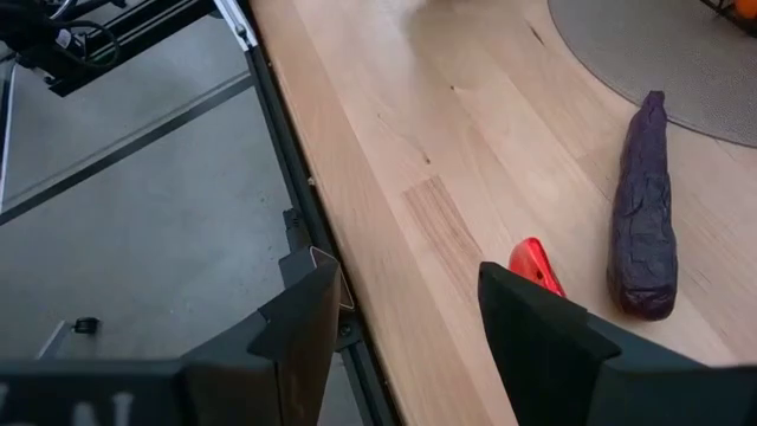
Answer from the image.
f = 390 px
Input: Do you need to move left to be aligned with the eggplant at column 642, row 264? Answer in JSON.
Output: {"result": false}
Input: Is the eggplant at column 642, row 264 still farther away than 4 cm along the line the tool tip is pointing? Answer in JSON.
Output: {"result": true}
